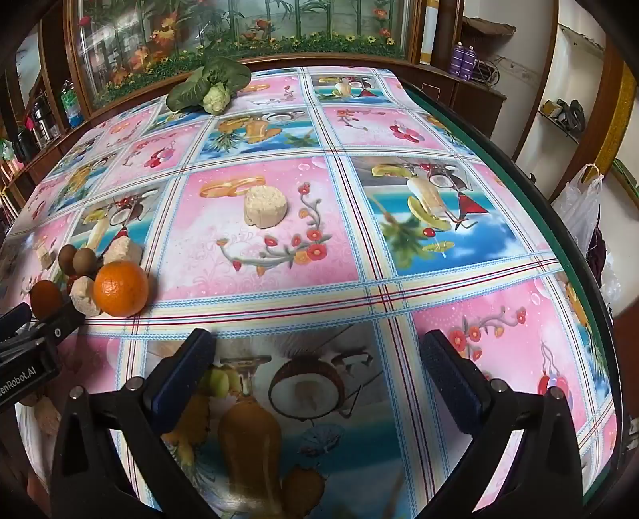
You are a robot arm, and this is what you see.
the spot at (385, 76) / the spot at (269, 404) distance (inches) = 21
lens-to-spot at (306, 401) distance (inches) = 4
front-most of the spot at (269, 404), the spot at (447, 193) = spot at (269, 404)
less depth (the spot at (391, 442) vs the spot at (385, 76)) = spot at (391, 442)
range to the spot at (332, 185) (inches) = 7
